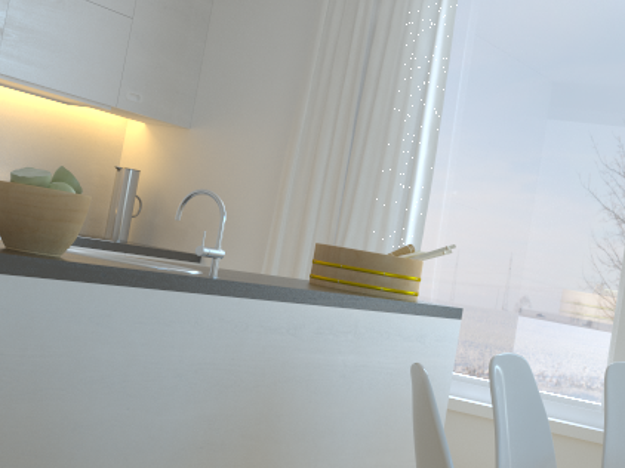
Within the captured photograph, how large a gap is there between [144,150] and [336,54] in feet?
3.88

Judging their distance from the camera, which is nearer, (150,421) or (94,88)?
(150,421)

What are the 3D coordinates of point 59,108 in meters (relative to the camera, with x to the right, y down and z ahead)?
(-1.20, -0.60, 6.21)

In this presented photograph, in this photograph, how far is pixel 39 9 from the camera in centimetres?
541

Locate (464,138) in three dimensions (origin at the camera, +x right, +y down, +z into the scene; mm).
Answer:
(682, -430, 5867)

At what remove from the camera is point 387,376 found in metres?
4.13

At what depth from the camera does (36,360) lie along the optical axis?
2.67m

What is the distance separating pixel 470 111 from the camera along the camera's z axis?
5.87 meters

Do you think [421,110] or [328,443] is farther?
[421,110]

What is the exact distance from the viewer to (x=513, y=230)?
572 centimetres

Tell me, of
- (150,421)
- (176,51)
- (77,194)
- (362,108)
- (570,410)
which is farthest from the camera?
(176,51)

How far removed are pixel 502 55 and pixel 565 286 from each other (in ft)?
3.50

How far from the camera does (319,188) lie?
600 cm

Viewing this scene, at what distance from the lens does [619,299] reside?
5.45 m

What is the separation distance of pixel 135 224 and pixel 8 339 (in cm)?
400

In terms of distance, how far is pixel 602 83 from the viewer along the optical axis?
559cm

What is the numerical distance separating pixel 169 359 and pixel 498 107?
3.08 m

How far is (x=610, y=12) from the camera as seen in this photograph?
559 cm

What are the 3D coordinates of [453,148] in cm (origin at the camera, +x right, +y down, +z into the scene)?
(64, -38, 589)

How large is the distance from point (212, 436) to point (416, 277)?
1.33 m

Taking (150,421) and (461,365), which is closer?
(150,421)

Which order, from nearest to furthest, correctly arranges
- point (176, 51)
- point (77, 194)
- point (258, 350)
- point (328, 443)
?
point (77, 194) → point (258, 350) → point (328, 443) → point (176, 51)

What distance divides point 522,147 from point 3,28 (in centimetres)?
226
